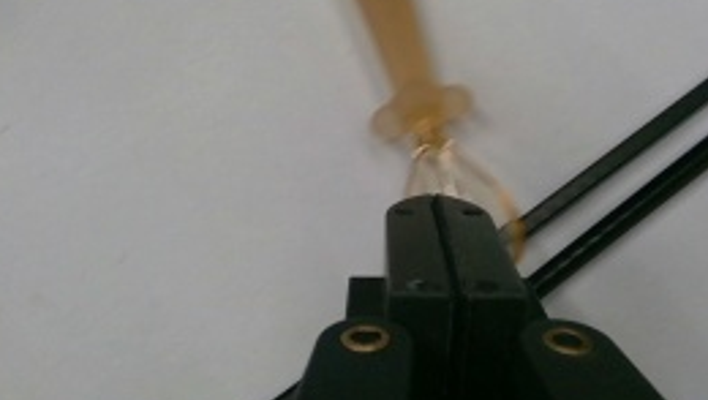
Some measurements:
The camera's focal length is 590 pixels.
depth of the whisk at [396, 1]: 0.16 meters
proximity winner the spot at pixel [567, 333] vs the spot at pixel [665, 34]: the spot at pixel [567, 333]
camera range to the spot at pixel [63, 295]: 0.15 meters
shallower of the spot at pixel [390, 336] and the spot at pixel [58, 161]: the spot at pixel [390, 336]
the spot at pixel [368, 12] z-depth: 0.17 meters
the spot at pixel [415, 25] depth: 0.16 meters
